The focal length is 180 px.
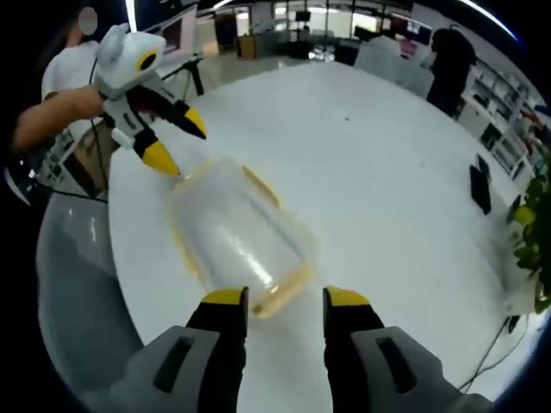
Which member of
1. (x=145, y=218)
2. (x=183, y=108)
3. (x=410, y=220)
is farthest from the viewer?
(x=145, y=218)

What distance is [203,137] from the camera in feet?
0.720

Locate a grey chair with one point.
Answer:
(72, 284)

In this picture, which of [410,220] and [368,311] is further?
[410,220]

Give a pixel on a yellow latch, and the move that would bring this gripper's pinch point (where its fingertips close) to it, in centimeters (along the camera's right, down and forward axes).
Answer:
(260, 186), offset (-4.5, -9.0, 15.4)

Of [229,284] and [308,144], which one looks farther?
[308,144]

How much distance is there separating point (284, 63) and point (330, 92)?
11.968 ft

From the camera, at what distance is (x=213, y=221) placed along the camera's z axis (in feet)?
0.829

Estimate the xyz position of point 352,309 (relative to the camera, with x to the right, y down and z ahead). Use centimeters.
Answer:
(3.5, 5.0, 7.6)

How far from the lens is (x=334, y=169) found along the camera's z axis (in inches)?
11.62

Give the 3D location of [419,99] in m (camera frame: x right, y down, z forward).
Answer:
(0.616, -0.489, 0.531)

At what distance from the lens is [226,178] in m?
0.296

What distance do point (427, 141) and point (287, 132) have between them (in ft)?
1.239

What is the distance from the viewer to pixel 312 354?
15.5cm

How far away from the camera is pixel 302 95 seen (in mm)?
462

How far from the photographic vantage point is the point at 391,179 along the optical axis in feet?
0.921

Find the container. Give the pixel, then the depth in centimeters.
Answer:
(234, 234), 24.1 centimeters

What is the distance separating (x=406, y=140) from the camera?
0.345m

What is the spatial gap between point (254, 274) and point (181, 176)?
0.233 meters

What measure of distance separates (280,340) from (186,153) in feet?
1.248
